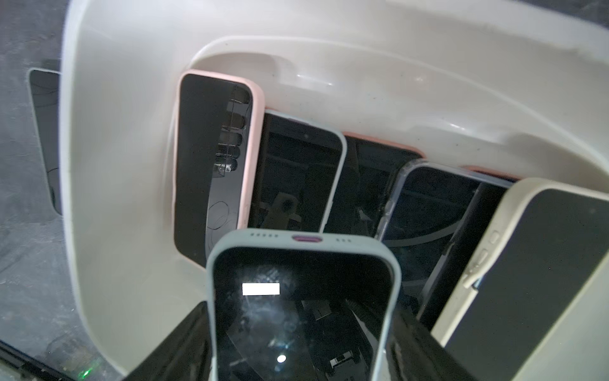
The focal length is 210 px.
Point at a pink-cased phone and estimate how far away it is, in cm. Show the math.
Pixel: (220, 101)
Opposite edges: (201, 265), (224, 74)
Span in pixels = √((224 − 201)² + (265 − 74)²) = 192 px
True span ≈ 14.7 cm
Distance from the camera = focal length × true span / span in pixels = 210 × 14.7 / 192 = 16.1 cm
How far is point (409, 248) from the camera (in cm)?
15.3
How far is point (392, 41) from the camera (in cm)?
10.0
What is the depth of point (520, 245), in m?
0.12
